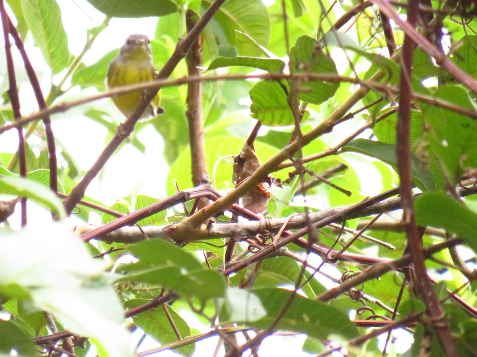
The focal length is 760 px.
Operator: I'd like the distance from the camera to the point at (123, 64).
Robot: 69.2 cm
Operator: Tell me if the bird perched on branch @ (133, 73) is nearer to the camera than 40 cm. Answer yes or no.
Robot: No
Operator: How far from the camera would you say the point at (260, 202) is?
Robot: 45.2 cm
